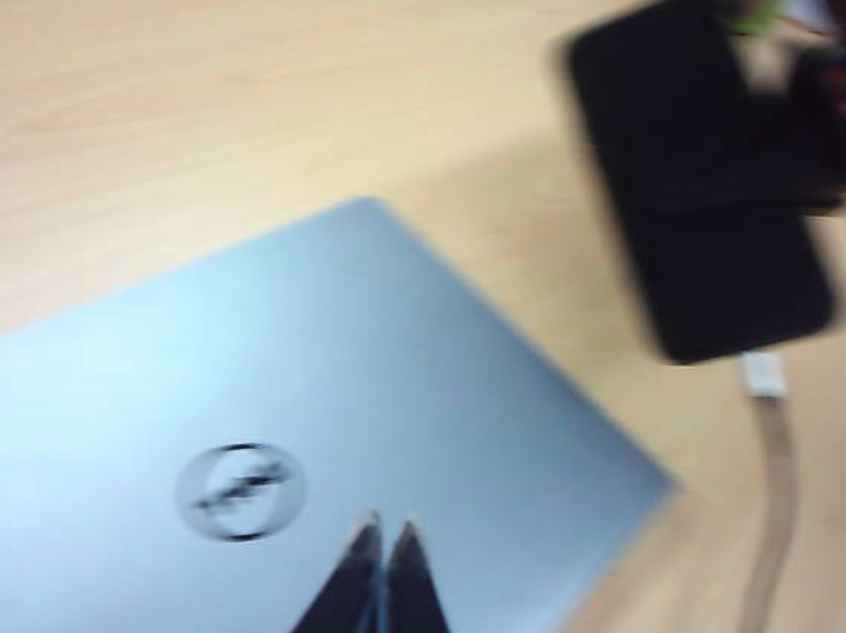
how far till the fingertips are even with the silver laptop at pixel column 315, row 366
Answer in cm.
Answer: 19
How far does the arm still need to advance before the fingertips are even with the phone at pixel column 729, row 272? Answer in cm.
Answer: 18
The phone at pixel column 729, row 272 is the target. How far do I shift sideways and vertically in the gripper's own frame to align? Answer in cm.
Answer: 12 right, 5 down
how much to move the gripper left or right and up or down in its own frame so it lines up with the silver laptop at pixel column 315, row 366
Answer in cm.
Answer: 6 left, 11 down
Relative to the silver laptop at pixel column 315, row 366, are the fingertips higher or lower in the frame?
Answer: lower
